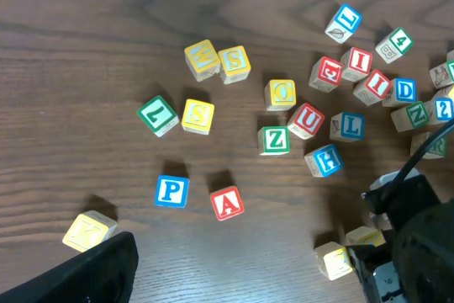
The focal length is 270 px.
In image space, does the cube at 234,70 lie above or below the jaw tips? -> above
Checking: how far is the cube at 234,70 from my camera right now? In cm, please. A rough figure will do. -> 31 centimetres
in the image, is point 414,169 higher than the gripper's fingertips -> yes
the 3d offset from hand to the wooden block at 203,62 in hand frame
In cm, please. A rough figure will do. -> left by 7 centimetres; up by 3 centimetres; forward by 24 centimetres
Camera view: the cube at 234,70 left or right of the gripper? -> left
